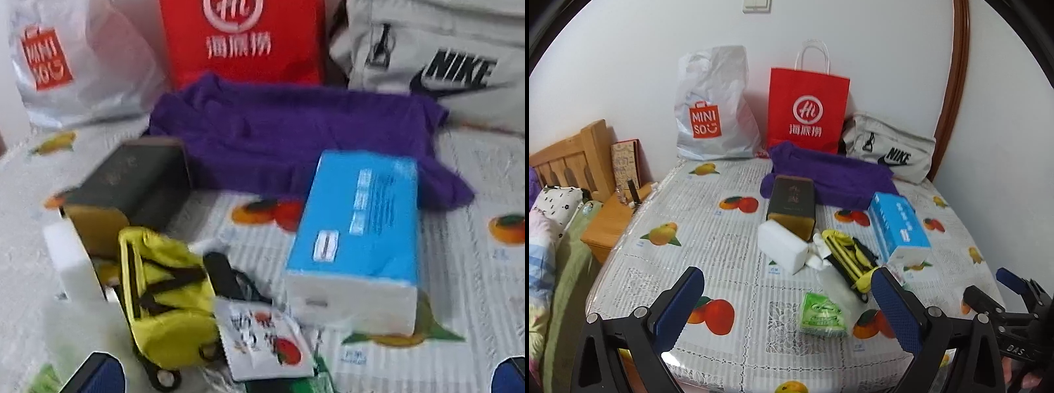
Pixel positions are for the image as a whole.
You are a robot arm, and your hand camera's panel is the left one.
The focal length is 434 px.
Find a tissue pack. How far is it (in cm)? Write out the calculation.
Pixel: (357, 226)
Opposite edges: (296, 236), (418, 246)
Apparent size = √((418 − 296)² + (246 − 236)²) = 122 px
Real size ≈ 8.4 cm
Distance from the camera = focal length × real size ÷ apparent size = 434 × 8.4 ÷ 122 = 29.9 cm
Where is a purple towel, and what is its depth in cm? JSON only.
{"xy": [299, 135], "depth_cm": 53.2}
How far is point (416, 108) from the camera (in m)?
0.521
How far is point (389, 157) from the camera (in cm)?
37.5
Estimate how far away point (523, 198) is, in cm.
42.4
